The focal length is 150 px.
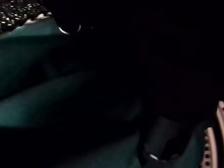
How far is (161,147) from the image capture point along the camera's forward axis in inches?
3.33

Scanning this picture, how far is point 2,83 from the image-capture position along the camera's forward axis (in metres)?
0.10

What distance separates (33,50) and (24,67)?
0.53 inches

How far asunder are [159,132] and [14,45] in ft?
0.36

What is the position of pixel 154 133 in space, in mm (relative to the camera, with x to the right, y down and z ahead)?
(26, 30, 87)

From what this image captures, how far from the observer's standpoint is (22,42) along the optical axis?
0.11 meters

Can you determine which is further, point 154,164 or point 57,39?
point 57,39

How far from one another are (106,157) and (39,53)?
81mm

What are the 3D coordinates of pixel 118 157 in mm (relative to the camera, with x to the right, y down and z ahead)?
(3, 41, 80)

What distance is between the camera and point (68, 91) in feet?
0.31

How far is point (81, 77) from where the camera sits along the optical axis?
100 millimetres

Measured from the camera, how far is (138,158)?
87mm

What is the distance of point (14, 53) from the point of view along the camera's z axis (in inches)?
4.09

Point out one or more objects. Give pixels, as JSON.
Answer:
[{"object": "pale perforated ridge", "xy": [212, 161]}]

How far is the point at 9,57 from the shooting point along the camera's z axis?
0.335 feet
